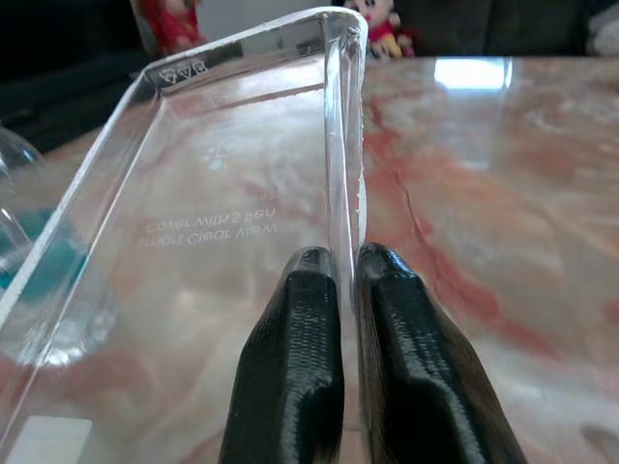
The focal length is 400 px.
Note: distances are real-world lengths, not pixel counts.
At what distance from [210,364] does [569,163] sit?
13.09 inches

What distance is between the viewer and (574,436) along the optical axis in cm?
15.0

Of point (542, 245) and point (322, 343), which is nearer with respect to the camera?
point (322, 343)

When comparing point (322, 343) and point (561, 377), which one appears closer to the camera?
point (322, 343)

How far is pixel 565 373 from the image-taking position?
172mm

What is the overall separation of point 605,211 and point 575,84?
344mm

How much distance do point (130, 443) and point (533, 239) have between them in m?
0.249

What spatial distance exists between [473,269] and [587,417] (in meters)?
0.094

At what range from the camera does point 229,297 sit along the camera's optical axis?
22.7 centimetres

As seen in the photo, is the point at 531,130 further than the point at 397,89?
No

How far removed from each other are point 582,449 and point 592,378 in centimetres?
3.6

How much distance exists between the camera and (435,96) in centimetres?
51.6

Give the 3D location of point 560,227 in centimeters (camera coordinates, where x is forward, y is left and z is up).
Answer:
(26.0, -16.6, 0.3)

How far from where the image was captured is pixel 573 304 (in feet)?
0.671

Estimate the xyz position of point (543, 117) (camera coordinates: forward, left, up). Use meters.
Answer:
(0.432, -0.256, 0.127)

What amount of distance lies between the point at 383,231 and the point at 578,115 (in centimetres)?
31.9

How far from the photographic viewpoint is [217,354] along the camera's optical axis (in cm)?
19.4

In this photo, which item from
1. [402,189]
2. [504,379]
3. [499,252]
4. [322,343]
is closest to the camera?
[322,343]

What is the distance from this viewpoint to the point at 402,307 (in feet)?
0.220

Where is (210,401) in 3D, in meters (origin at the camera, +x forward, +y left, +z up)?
(0.173, 0.045, -0.076)

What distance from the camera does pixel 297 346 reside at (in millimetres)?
60

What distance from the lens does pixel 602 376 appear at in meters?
0.170

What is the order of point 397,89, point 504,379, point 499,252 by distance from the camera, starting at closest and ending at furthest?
point 504,379 → point 499,252 → point 397,89
